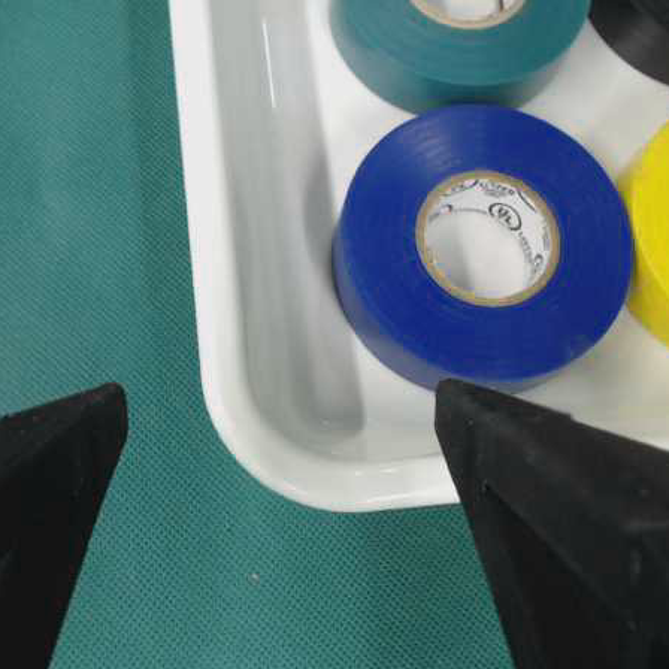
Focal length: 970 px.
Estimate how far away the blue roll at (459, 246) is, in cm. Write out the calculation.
Physical size ≈ 7.4 cm
Edge pixels: (335, 244), (632, 249)
Size in the image = √((632 − 335)² + (249 − 244)²) = 297 px
Depth = focal length × physical size ÷ size in the image = 970 × 7.4 ÷ 297 = 24.2 cm
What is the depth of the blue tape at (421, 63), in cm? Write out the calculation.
Physical size ≈ 5.8 cm
Edge pixels: (344, 56), (559, 56)
Size in the image = 559 − 344 = 215 px
Depth = focal length × physical size ÷ size in the image = 970 × 5.8 ÷ 215 = 26.2 cm
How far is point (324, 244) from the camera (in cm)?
25.9
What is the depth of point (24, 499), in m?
0.113
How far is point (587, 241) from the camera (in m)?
0.243
